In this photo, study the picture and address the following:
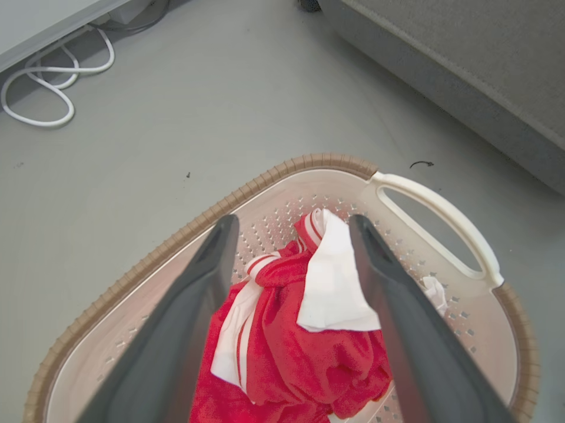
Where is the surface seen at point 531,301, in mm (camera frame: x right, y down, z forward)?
(299, 109, 319)

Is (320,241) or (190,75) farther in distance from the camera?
(190,75)

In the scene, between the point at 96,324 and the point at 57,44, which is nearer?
the point at 96,324

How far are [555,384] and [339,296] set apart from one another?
29.1 centimetres

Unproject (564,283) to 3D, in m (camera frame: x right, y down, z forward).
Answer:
(0.348, 0.090, 0.322)

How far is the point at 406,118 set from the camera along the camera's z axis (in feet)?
1.40

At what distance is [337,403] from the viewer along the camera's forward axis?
23.4 cm

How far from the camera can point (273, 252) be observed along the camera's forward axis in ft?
0.97

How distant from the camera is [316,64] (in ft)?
1.58

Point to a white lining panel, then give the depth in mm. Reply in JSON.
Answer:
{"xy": [333, 282], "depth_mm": 230}

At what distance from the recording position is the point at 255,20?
1.747ft

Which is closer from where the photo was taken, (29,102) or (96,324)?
(96,324)

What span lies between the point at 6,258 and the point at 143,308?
0.28 m

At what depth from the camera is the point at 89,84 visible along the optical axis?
1.596ft

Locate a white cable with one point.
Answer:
[39, 93]

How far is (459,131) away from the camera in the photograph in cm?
40.8

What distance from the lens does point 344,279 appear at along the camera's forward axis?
9.07 inches

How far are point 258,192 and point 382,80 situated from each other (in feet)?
1.16

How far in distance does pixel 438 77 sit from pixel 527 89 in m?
0.10
